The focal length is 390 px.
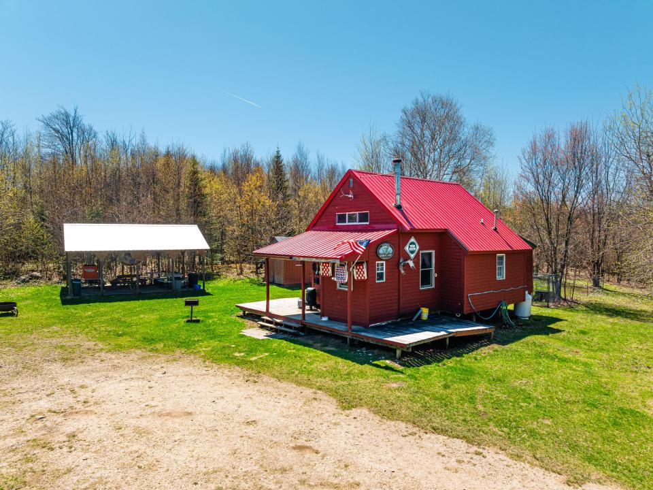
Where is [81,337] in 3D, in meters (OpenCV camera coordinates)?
(-8.00, 3.03, 12.84)

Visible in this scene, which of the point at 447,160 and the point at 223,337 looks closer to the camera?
the point at 223,337

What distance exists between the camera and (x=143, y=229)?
23844 millimetres

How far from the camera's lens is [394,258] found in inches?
521

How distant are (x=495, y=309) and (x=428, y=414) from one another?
9.09 m

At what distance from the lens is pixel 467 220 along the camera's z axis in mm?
16078

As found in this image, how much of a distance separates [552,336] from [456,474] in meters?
10.1

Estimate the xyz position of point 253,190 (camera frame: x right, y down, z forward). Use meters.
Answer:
(-5.80, -4.35, 31.27)

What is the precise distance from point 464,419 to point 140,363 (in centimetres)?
812

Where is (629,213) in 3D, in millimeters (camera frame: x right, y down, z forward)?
(14196, -1482, 18453)

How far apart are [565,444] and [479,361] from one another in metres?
4.38

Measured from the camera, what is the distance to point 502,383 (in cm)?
922

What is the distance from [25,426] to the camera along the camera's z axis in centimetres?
686

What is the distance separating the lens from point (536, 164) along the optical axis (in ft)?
73.3

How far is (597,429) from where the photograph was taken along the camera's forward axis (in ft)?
23.1

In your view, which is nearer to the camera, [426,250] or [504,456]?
[504,456]

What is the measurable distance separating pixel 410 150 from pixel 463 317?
2303 centimetres

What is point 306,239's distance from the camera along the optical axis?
15219 millimetres

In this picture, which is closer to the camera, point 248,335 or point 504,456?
point 504,456

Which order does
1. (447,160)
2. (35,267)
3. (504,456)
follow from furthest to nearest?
(447,160) → (35,267) → (504,456)

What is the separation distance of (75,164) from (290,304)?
96.2 feet

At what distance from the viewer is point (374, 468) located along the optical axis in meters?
5.77

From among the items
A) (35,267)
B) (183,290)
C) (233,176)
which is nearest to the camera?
(183,290)
